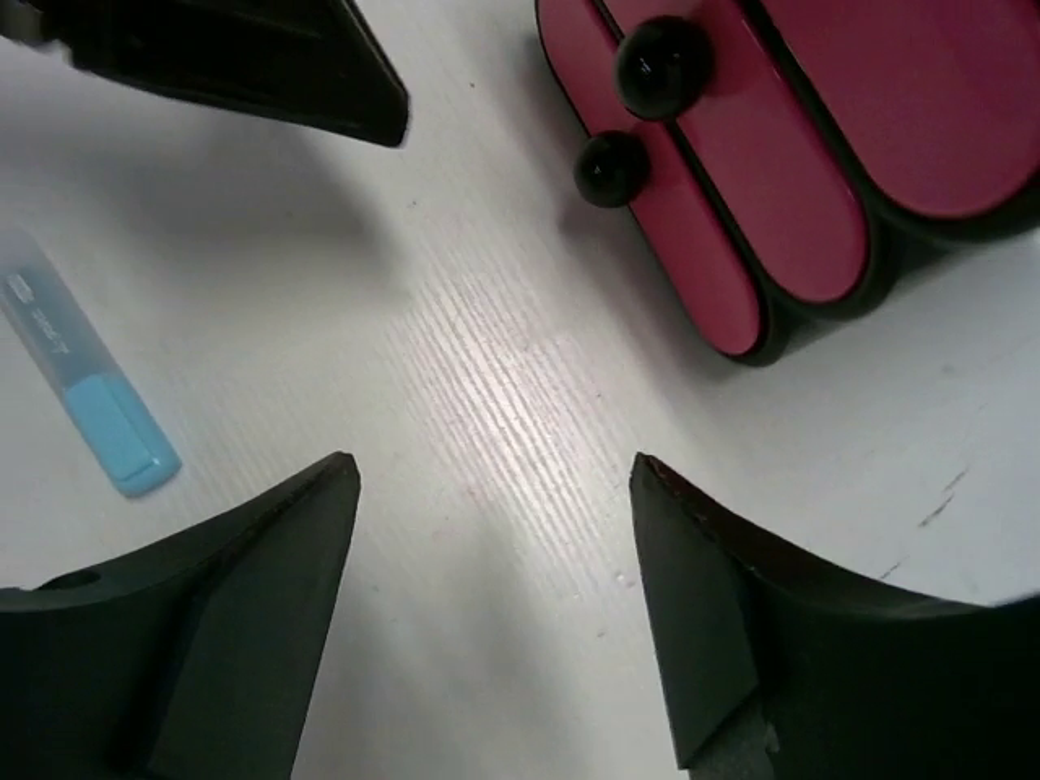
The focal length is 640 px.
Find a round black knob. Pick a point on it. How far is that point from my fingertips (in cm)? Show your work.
Where the fingertips would meet: pixel (493, 470), depth ≈ 14.9 cm
Round black knob: pixel (667, 60), depth ≈ 19.4 cm
Ahead = object depth - fingertip depth = 19.4 - 14.9 = 4.5 cm
Right of the fingertips ≈ 5.1 cm
Down from the fingertips ≈ -12.1 cm
Straight-line distance = √(ahead² + right² + down²) = √(4.5² + 5.1² + (-12.1)²) = 13.9 cm
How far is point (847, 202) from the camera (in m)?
0.180
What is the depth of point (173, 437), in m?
0.250
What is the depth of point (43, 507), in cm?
23.9
